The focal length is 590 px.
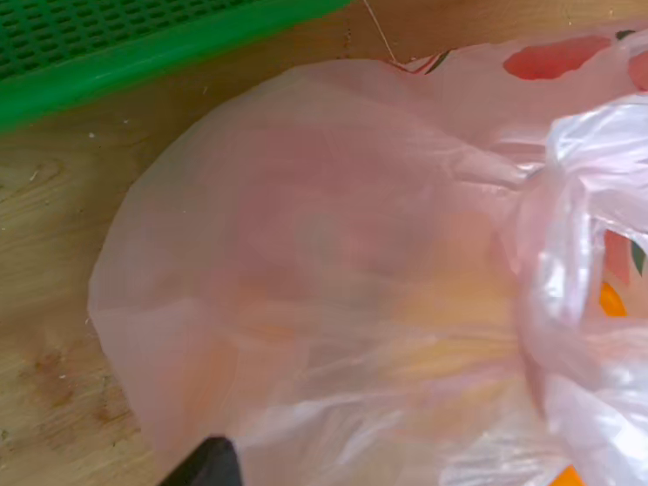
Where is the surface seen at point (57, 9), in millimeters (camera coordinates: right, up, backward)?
(-149, 130, -374)

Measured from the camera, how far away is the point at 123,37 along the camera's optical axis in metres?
0.377

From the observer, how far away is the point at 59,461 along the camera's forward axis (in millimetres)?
345

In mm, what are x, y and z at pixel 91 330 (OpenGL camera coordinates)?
(-113, -38, -356)

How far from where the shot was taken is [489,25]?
1.417 ft

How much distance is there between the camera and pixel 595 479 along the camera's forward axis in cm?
14.2

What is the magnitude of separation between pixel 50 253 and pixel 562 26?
15.19 inches

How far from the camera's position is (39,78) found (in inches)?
10.80

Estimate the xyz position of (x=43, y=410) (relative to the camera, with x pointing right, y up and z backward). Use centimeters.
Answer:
(-12.8, -7.1, -34.7)

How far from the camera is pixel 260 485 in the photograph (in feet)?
0.624

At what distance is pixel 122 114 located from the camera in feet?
1.233

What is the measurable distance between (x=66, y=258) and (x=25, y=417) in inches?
2.81

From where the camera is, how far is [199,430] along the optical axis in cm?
21.8

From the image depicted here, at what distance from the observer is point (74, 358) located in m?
0.353
